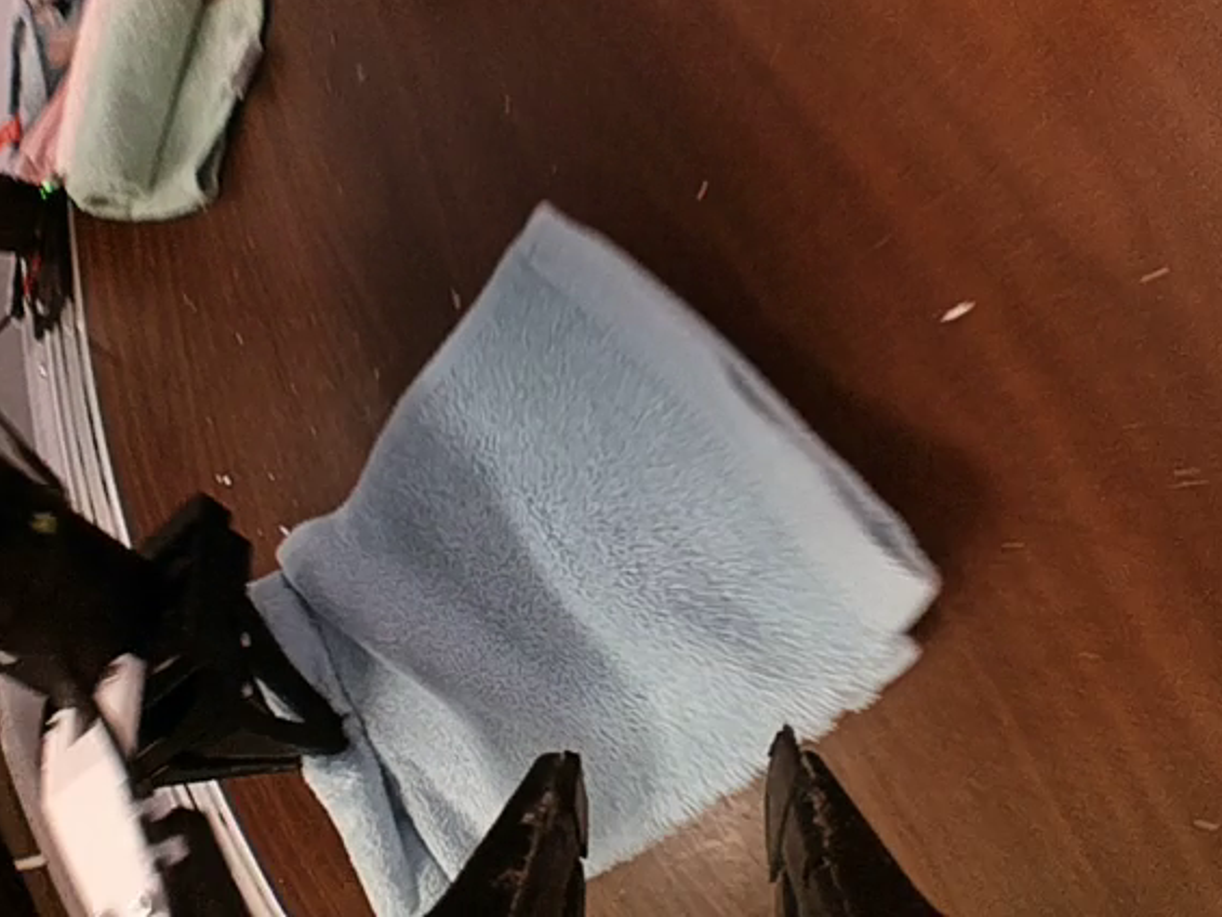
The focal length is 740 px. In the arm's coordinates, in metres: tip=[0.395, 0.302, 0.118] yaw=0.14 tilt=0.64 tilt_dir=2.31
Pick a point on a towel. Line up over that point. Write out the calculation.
Towel: at (595, 550)
Where the gripper would land: (818, 639)
Offset right in the picture ≈ -0.062 m
Offset up in the picture ≈ 0.022 m
Picture right, in the arm's axes = (cos(yaw), sin(yaw)) = (cos(0.14), sin(0.14)) = (0.990, 0.140)
Picture up, in the arm's axes = (-sin(yaw), cos(yaw)) = (-0.140, 0.990)
Move = offset right × picture right + offset up × picture up = -0.062 × (0.990, 0.140) + 0.022 × (-0.140, 0.990) = (-0.064, 0.013) m
New position = tip + move = (0.395, 0.302) + (-0.064, 0.013) = (0.331, 0.315) m
Distance to move = √((-0.064)² + 0.013²) = 0.065 m
Lined up before the move (within 0.02 m)? 0.065 ≥ 0.02, so no
